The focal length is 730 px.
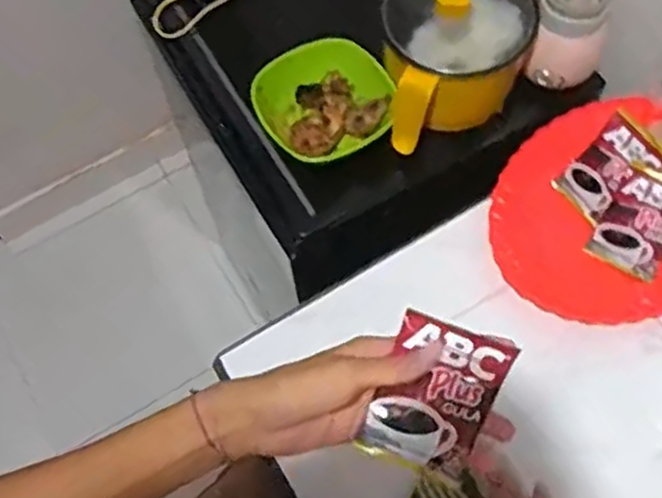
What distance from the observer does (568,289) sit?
72.8 centimetres

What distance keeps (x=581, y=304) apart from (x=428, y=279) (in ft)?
0.50

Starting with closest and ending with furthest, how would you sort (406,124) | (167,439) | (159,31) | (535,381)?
(167,439) → (535,381) → (406,124) → (159,31)

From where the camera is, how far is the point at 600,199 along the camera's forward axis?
0.75 m

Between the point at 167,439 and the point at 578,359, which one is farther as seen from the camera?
the point at 578,359

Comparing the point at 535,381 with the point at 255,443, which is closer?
the point at 255,443

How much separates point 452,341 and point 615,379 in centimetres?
31.8

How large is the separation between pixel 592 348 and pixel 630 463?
11.0 centimetres

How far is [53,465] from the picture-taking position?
0.46 metres

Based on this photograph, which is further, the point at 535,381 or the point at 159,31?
the point at 159,31

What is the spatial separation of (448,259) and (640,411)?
0.761ft

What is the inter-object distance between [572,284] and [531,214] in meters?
0.08

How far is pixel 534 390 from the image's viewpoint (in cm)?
69.2

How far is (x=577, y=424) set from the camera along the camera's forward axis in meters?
0.69

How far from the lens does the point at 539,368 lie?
699 millimetres

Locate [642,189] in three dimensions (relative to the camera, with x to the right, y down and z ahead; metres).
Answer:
(0.303, -0.057, 0.712)

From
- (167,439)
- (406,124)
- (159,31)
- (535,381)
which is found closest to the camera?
(167,439)

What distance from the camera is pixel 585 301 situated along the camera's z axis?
2.376 ft

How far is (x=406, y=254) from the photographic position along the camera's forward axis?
2.489 ft

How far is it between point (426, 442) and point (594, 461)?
0.28 m

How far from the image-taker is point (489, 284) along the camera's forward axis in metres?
0.73

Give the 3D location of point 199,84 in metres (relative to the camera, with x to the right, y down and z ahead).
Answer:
(-0.172, -0.215, 0.953)

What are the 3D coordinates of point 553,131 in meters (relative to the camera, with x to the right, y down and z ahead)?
(0.240, -0.126, 0.788)
